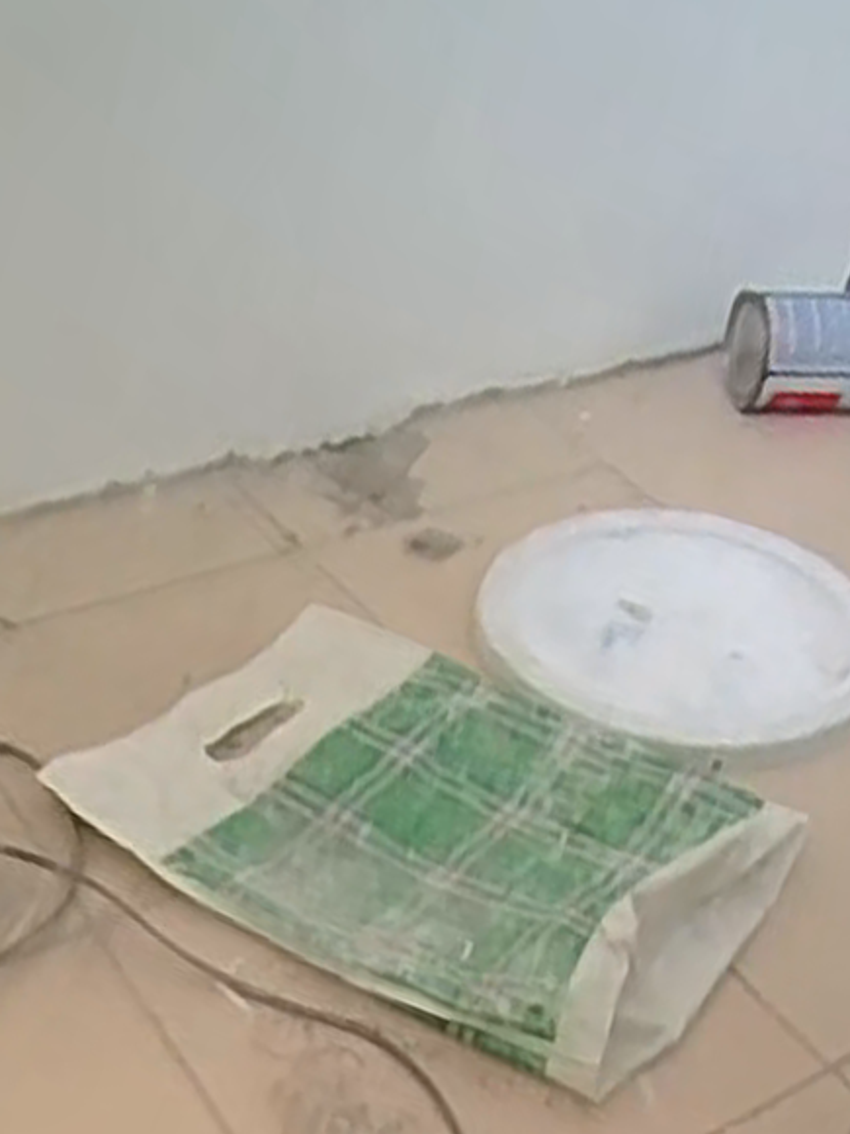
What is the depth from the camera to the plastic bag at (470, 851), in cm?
96.6
